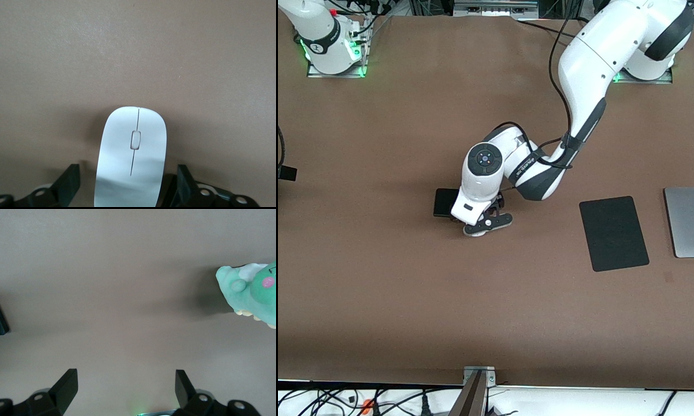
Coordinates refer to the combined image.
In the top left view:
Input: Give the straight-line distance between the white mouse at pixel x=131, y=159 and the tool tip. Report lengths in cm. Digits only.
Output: 2.2
